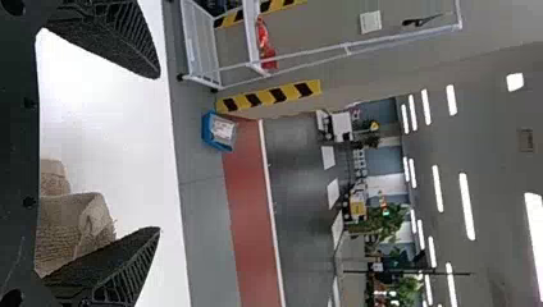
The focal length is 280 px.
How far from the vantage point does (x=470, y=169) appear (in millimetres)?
4872

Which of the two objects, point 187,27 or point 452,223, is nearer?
point 187,27

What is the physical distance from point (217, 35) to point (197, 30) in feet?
0.697

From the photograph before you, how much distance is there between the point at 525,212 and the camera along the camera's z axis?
325.4 centimetres

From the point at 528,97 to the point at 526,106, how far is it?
9.9cm

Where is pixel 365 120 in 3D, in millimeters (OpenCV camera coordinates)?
(4255, -1426, 12555)

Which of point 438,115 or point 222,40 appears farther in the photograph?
point 438,115

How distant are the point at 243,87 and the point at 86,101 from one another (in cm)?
175.4

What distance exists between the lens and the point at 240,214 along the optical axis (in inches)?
90.92

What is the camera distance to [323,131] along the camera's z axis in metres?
6.874

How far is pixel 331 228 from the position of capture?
6128mm

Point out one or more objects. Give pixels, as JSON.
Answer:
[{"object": "towel", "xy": [73, 224]}]

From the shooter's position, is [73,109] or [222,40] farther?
[222,40]

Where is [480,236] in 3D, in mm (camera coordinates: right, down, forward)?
(3640, 1460, 4776)

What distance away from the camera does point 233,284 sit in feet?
6.654

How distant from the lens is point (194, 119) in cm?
182.7

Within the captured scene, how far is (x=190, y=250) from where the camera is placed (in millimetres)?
1628

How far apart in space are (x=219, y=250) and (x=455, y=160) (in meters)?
5.622
